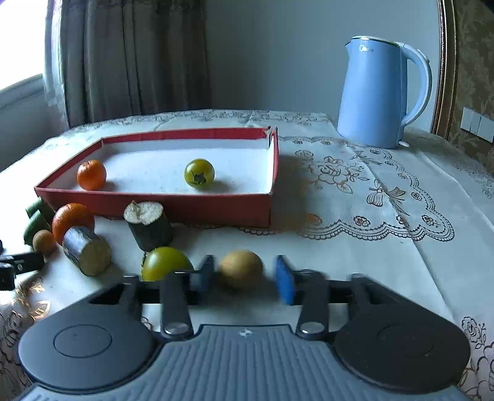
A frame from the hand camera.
0.06 metres of clearance, enough for the tan round fruit seen at column 240, row 269?
(A) Yes
(B) No

(A)

The tan round fruit seen at column 240, row 269 is how far from the camera?
(A) 0.087 metres
(B) 0.124 metres

(B)

Out of the green fruit seen at column 162, row 261 and the light blue electric kettle seen at column 373, row 117, which is closer in?
(A) the green fruit
(B) the light blue electric kettle

(A)

